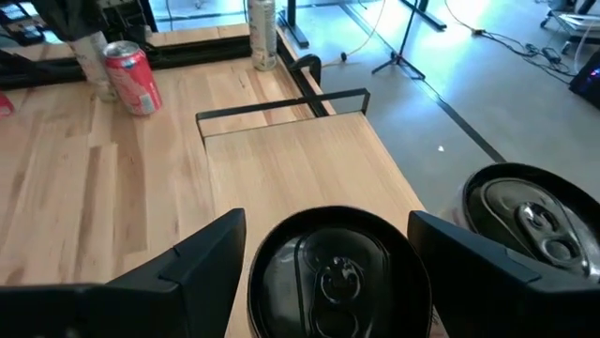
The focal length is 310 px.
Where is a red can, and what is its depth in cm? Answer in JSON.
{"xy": [127, 66], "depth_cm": 50.4}
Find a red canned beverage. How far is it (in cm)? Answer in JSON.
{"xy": [7, 108], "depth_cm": 55.5}
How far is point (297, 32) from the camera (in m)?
2.66
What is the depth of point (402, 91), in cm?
216.0
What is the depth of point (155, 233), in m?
0.43
